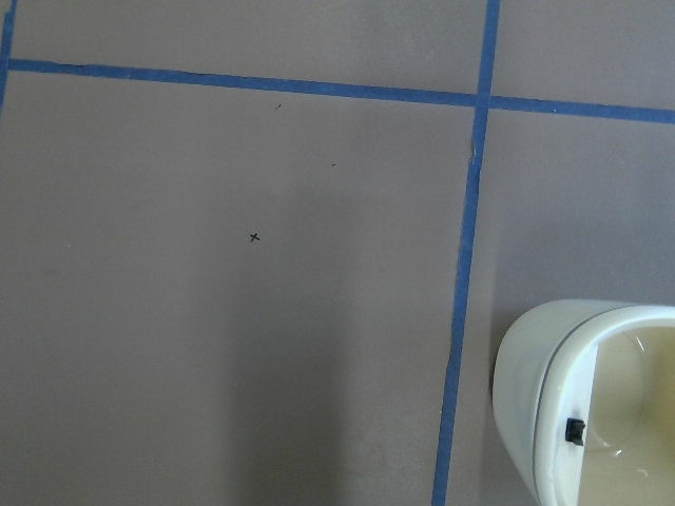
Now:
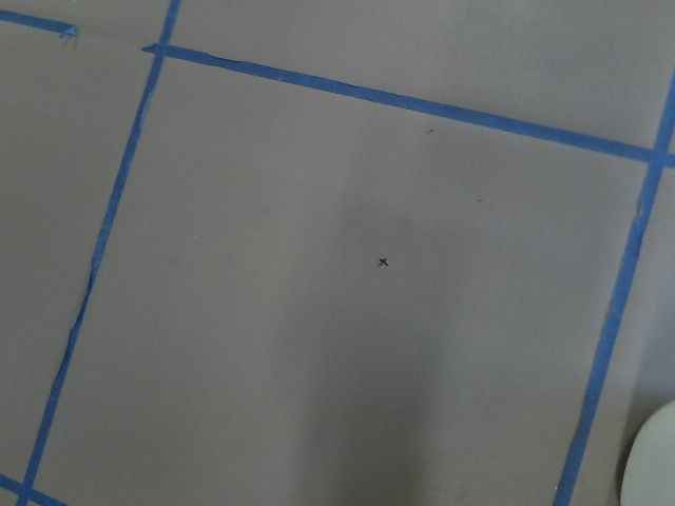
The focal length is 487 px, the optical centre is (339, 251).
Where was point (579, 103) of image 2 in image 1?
[407, 62]
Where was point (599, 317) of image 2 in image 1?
[453, 253]
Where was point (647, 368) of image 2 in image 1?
[500, 290]
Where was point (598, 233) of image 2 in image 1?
[441, 177]
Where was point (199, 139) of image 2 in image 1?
[57, 148]
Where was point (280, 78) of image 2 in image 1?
[127, 76]
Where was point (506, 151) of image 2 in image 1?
[350, 115]
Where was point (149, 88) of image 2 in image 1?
out of view
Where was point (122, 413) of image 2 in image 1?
[27, 430]
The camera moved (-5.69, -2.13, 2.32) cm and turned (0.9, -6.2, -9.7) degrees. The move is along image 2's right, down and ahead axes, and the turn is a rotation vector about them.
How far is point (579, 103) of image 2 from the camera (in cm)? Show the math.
In image 1: (407, 62)
Lens distortion: small
With the camera's turn undone = (407, 62) rotated by (-0.9, 6.2, 9.7) degrees = (492, 85)
Disparity in x = 492 - 579 = -87 px
Pixels from centre = 492 - 339 = 153 px
Depth = (focal length * move right - pixels from centre * move ahead) / disparity = (487 * (-5.69) - 153 * 2.32) / (-87) = (-2771.03 - 354.96) / (-87) = -3125.99 / (-87) = 35.9 cm
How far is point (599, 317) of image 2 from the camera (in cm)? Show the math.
In image 1: (453, 253)
Lens distortion: small
With the camera's turn undone = (453, 253) rotated by (-0.9, 6.2, 9.7) degrees = (507, 285)
Disparity in x = 507 - 599 = -92 px
Pixels from centre = 507 - 339 = 168 px
Depth = (focal length * move right - pixels from centre * move ahead) / disparity = (487 * (-5.69) - 168 * 2.32) / (-92) = (-2771.03 - 389.76) / (-92) = -3160.79 / (-92) = 34.4 cm
